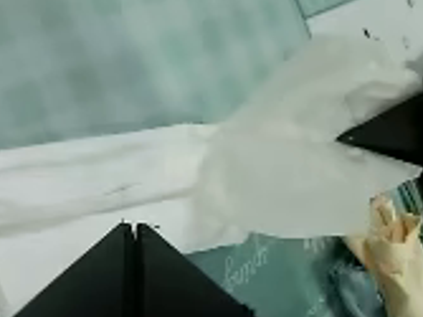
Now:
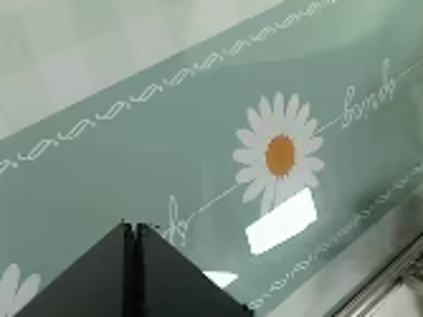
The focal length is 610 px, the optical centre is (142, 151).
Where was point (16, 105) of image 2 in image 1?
out of view
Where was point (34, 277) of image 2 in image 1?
out of view
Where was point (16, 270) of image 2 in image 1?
out of view
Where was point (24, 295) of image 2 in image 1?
out of view
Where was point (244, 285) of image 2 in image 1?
out of view
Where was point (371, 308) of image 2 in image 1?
out of view
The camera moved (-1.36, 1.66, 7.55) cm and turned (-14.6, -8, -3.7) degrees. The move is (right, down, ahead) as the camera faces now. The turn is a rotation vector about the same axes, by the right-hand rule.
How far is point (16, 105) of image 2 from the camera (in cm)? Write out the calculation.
Match in image 1: out of view, so can't triangulate
Depth by eye: about 42.4 cm
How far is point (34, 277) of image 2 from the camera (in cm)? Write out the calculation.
Match in image 1: out of view, so can't triangulate
Depth by eye: about 43.8 cm
